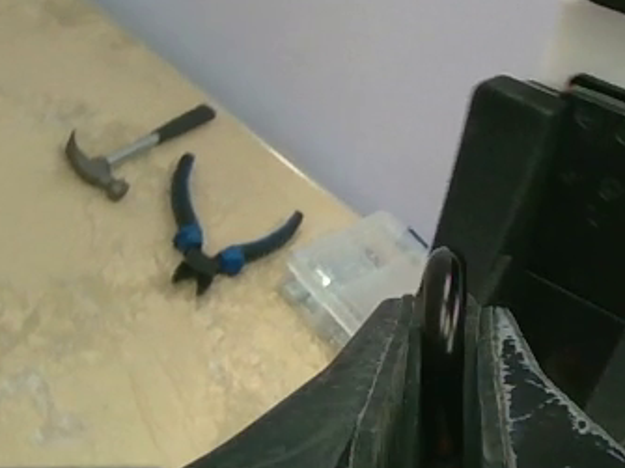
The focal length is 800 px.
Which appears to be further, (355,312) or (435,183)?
(435,183)

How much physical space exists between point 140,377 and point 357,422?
507 millimetres

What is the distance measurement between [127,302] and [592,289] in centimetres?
47.1

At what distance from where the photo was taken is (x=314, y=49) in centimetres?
79.8

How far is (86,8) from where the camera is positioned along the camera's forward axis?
840mm

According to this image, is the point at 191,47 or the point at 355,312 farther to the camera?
the point at 191,47

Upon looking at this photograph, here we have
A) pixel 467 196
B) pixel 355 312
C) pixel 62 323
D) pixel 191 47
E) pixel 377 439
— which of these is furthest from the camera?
pixel 191 47

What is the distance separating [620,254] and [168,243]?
0.524 m

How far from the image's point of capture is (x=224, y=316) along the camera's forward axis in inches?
25.38

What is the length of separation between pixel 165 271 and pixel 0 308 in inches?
4.65

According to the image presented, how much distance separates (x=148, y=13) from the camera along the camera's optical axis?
0.888 m

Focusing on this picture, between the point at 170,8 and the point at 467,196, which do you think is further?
the point at 170,8

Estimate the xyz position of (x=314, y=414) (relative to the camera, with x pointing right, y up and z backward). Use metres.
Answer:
(0.001, -0.020, -0.093)

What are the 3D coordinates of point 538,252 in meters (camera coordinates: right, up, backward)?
(0.056, -0.005, -0.193)

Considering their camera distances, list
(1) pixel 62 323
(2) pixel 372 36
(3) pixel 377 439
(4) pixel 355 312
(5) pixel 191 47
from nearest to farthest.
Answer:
1. (3) pixel 377 439
2. (1) pixel 62 323
3. (4) pixel 355 312
4. (2) pixel 372 36
5. (5) pixel 191 47

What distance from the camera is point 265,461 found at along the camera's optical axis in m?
0.080

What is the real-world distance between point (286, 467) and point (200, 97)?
2.525ft

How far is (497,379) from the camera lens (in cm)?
10.0

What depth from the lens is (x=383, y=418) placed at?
0.091 metres

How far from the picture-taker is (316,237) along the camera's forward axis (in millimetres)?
750

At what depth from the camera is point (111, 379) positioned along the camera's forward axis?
569 mm

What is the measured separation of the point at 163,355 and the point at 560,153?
1.494 feet

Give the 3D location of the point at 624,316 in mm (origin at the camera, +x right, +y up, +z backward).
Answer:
(75, -20, -184)
